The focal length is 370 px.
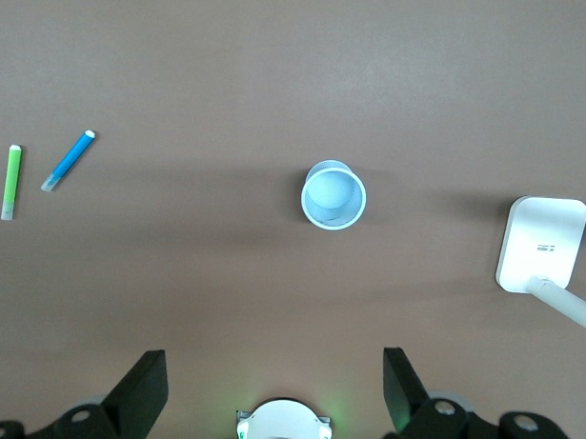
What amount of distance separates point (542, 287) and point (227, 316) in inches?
21.27

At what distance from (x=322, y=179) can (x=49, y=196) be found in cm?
46.7

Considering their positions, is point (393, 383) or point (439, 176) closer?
point (393, 383)

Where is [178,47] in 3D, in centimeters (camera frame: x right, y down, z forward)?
(-17.3, -26.2, 55.9)

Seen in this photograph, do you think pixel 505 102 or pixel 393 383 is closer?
pixel 393 383

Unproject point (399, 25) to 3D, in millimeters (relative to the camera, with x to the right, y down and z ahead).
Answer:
(157, -287, 538)

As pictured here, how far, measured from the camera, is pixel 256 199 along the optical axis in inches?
24.35

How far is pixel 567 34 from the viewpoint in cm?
53.1

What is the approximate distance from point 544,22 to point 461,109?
0.532ft

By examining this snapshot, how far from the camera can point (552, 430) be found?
9.1cm

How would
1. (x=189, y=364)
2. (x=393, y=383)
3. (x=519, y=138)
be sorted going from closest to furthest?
(x=393, y=383), (x=519, y=138), (x=189, y=364)

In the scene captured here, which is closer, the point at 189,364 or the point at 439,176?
the point at 439,176

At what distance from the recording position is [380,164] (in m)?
0.595

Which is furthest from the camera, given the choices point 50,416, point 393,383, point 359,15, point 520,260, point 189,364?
point 50,416

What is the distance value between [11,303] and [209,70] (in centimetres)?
56.6

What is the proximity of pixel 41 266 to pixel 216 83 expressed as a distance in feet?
1.503

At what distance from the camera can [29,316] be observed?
2.288 feet

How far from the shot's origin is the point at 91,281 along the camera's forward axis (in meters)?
0.672

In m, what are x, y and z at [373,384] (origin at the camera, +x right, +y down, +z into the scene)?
(0.157, 0.320, 0.708)

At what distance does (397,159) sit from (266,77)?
244 millimetres

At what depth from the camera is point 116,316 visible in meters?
0.690

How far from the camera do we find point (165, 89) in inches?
22.72

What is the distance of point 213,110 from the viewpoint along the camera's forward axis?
1.911 feet
